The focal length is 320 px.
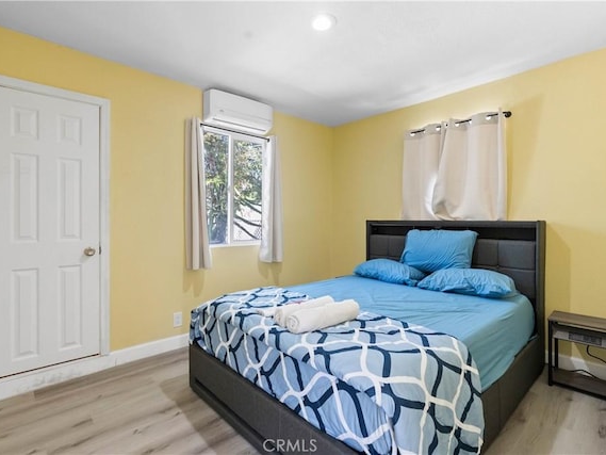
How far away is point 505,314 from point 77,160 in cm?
327

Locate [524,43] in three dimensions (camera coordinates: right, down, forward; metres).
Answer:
(1.64, -1.37, 2.38)

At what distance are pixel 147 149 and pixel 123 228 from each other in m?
0.74

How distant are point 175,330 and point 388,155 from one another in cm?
304

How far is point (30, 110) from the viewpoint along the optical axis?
2.29m

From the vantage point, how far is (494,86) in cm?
299

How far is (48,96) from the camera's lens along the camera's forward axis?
7.75ft

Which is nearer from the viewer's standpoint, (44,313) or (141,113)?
(44,313)

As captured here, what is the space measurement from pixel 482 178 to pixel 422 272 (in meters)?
1.04

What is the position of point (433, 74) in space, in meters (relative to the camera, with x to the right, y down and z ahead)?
(1.18, -1.38, 2.89)

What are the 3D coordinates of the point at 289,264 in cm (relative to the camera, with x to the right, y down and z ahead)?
(-18, 47, 405)

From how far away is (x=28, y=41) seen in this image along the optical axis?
2292mm

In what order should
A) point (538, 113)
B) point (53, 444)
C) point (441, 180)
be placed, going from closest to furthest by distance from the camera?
point (53, 444) → point (538, 113) → point (441, 180)

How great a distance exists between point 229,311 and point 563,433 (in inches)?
81.4

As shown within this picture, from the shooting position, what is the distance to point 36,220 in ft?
7.61

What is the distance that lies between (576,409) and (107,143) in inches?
154

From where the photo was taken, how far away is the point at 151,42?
7.84 feet

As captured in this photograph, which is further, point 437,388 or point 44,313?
point 44,313

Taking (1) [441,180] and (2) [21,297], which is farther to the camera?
(1) [441,180]

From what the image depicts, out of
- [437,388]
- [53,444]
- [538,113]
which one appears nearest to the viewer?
[437,388]

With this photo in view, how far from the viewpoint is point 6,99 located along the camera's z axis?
2196 millimetres

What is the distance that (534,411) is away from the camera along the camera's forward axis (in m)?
2.04

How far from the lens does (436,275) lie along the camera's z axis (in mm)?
2678
